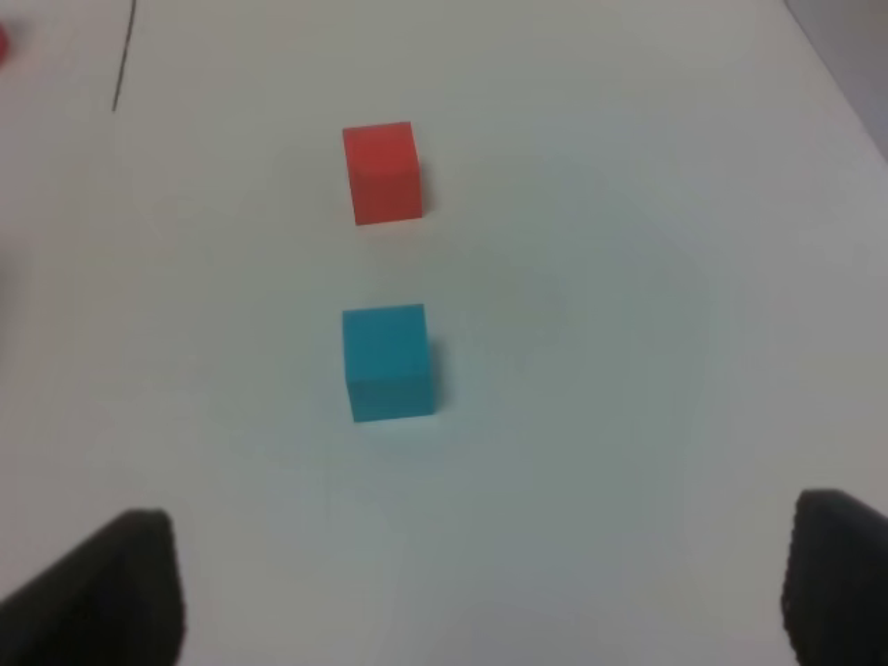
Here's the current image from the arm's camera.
(1) How far to the left or right of where the gripper is pointing is the red cube at (382, 169)? Measure in centimetres. Return JSON. Positive means right.
Solution: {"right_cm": -2.8}
(2) Determine the left-right offset of the blue cube at (389, 360) from the fingertips. Measure in centimetres. Return JSON. Positive means right.
Solution: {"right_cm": -2.2}
(3) how far is the blue cube at (389, 360) in front of gripper along the direction its pointing
Measure in centimetres. Return JSON.
Solution: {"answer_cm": 26.3}
(4) if the hand moves 20 centimetres straight ahead, does it still fall short of the red cube at (382, 169)
Return JSON.
Solution: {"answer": true}
